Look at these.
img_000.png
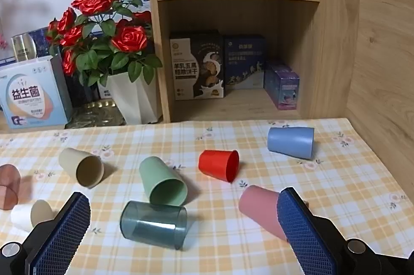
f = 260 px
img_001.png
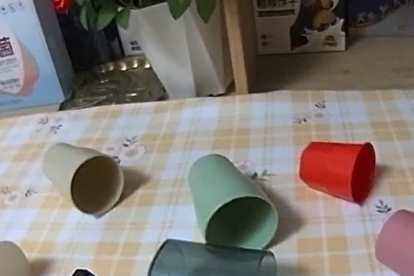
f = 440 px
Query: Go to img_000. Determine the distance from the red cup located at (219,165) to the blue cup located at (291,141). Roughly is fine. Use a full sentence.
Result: The segment joining the red cup located at (219,165) and the blue cup located at (291,141) has a length of 181 millimeters.
